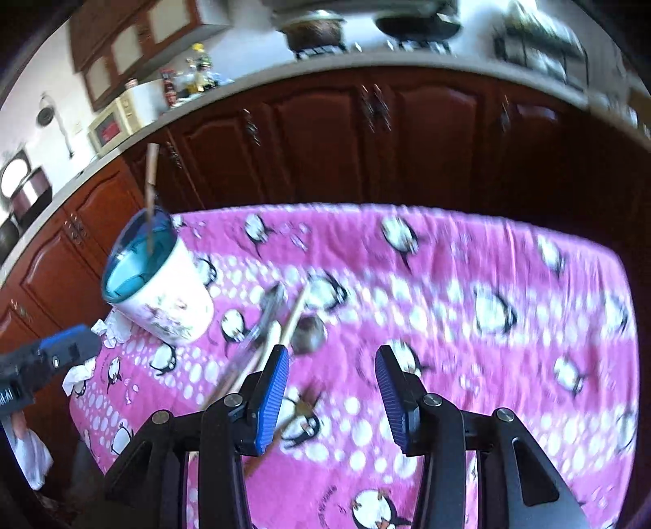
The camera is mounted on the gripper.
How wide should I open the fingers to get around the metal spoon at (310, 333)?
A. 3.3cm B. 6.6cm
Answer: A
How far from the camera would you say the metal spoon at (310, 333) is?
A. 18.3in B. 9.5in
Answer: B
